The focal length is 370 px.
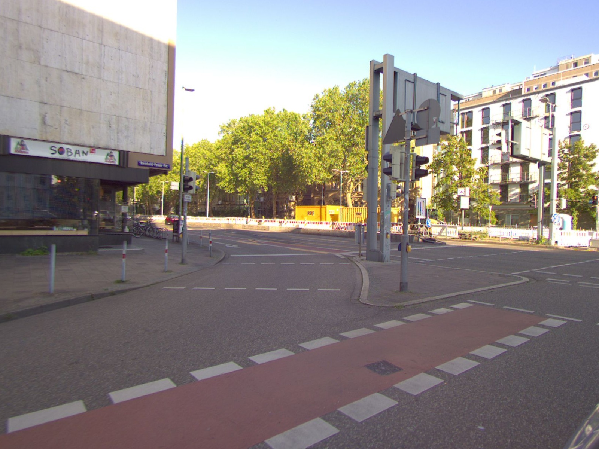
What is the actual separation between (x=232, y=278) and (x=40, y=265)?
5.30 meters

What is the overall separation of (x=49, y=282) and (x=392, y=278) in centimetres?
792

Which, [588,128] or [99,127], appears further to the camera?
[588,128]

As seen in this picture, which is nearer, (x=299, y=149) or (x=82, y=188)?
(x=82, y=188)

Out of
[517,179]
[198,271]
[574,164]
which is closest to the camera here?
[198,271]

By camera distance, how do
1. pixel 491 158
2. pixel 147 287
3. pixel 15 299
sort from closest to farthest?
pixel 15 299
pixel 147 287
pixel 491 158

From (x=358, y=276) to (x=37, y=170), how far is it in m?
10.6

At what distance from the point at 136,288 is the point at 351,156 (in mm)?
43849

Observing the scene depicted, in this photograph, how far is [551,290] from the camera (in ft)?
26.2

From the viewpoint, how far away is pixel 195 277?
976cm

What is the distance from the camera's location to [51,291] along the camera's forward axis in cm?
718

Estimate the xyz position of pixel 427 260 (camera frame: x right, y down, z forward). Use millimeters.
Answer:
(4723, 1299, 13553)

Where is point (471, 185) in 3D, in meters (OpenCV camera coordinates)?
(20.67, -4.49, 44.05)

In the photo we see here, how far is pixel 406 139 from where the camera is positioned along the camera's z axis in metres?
8.05

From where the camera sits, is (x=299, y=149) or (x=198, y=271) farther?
(x=299, y=149)

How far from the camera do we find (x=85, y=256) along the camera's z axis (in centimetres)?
1220

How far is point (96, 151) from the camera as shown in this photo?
1298cm

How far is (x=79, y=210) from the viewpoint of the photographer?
13.2 meters

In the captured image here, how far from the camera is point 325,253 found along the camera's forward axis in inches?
631

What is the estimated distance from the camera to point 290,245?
66.4 ft

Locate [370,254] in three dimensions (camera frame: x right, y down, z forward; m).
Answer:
(2.64, 1.07, 13.69)

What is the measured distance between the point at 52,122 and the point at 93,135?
118cm

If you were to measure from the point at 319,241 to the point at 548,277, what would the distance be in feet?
49.6
